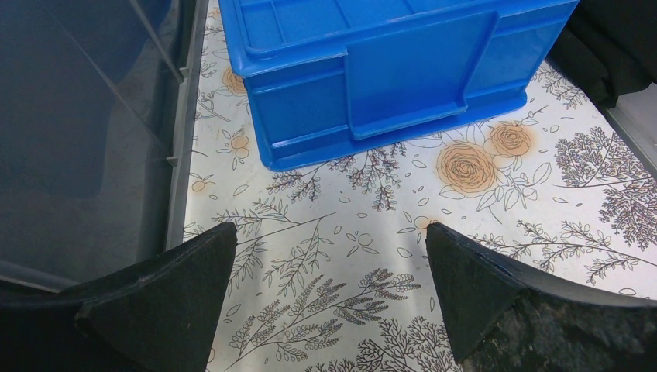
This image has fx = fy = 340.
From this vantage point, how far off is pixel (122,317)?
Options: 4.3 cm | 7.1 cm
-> 7.1 cm
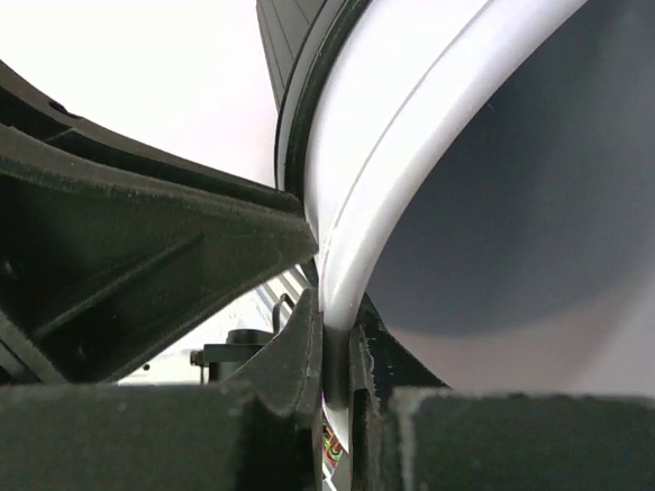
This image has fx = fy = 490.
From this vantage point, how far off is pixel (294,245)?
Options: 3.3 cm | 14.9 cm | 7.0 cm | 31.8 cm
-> 14.9 cm
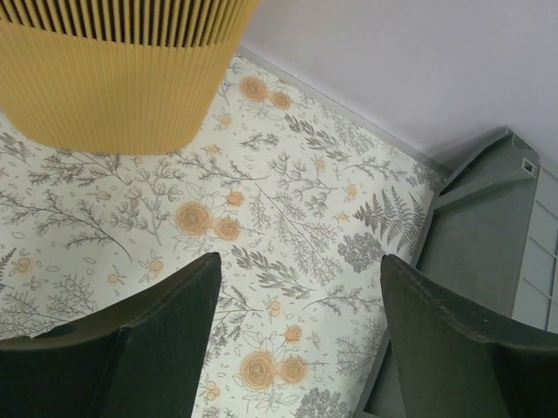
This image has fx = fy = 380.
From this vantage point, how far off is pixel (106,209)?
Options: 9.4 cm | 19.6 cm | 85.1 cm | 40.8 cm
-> 40.8 cm
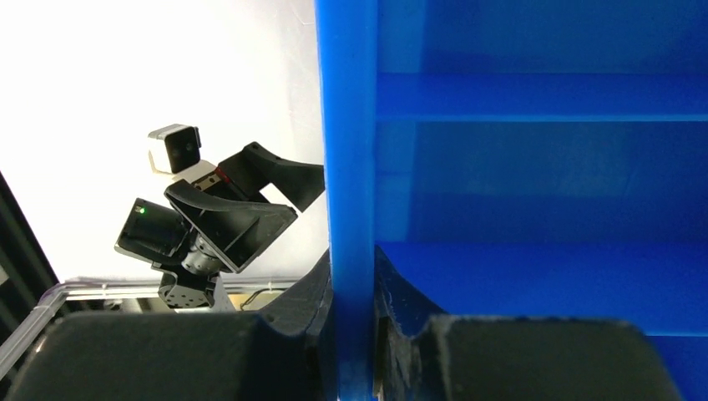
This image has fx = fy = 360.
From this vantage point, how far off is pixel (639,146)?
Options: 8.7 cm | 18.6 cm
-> 18.6 cm
